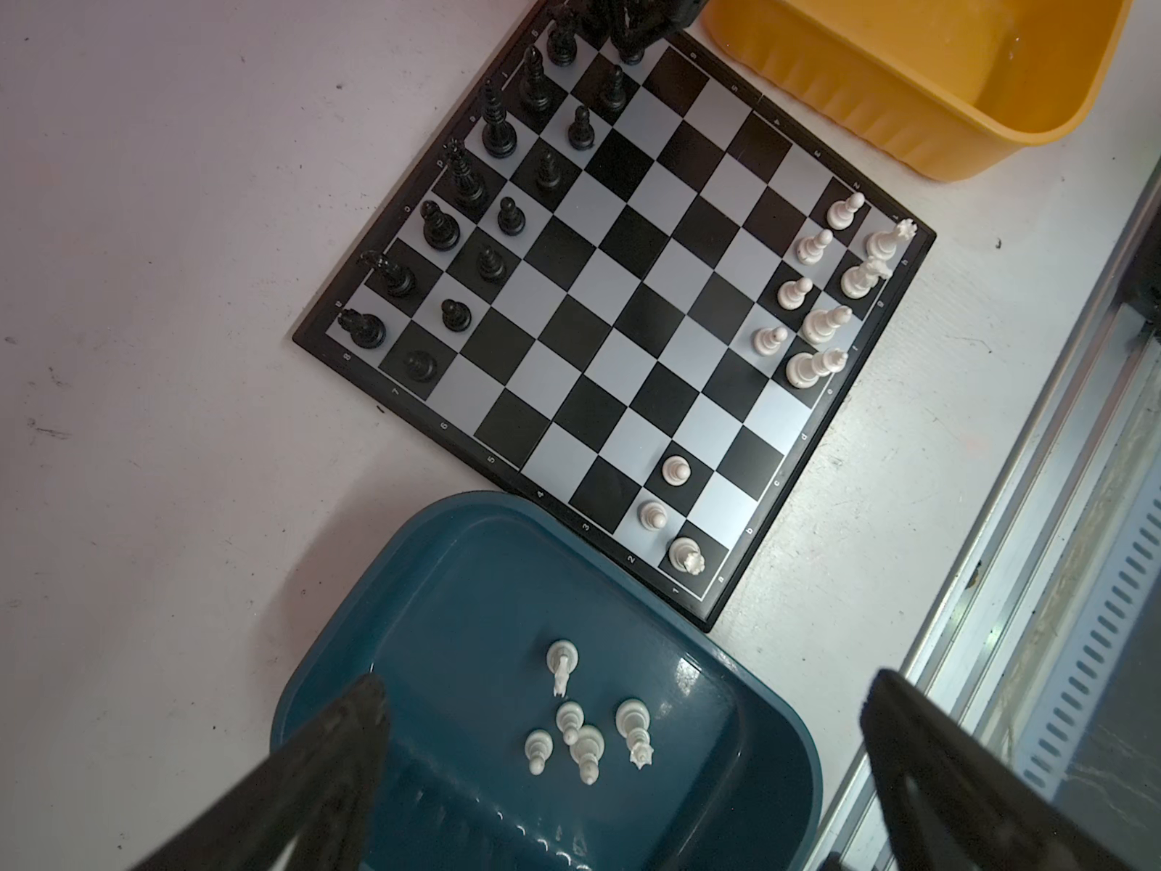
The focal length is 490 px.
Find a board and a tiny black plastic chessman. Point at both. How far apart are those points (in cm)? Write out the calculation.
Board: pixel (601, 370), depth ≈ 28.8 cm
Tiny black plastic chessman: pixel (500, 134), depth ≈ 27.7 cm
Offset in the image plane ≈ 13.7 cm
Depth offset = 28.8 − 27.7 = 1.1 cm
Distance = √(offset in the image plane² + depth offset²) = √(13.7² + 1.1²) = 13.7 cm
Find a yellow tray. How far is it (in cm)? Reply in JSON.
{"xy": [916, 88], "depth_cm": 27.1}
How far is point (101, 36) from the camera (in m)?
0.283
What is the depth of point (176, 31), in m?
0.287
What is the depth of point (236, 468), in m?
0.278
